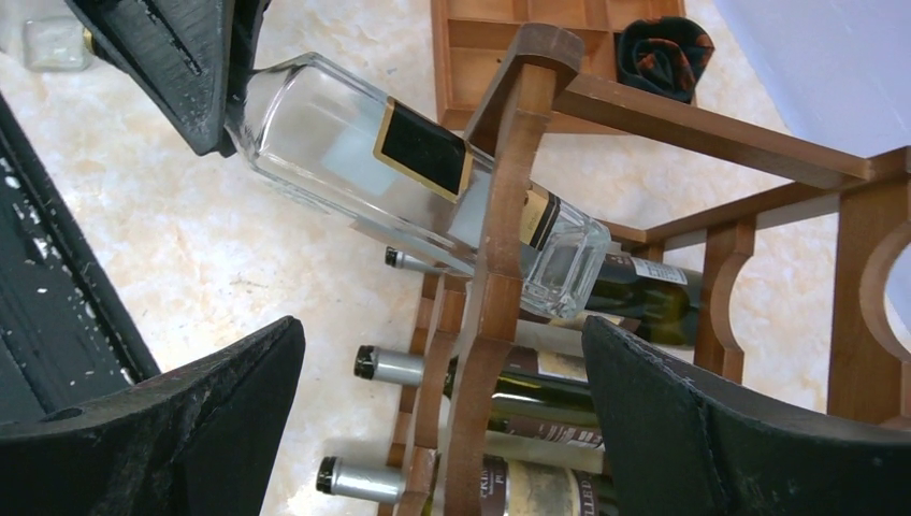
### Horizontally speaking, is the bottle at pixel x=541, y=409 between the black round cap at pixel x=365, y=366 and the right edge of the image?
Yes.

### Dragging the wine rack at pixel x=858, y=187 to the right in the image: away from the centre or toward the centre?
Away from the centre.

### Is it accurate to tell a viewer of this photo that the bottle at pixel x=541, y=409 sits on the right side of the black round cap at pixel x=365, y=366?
Yes.

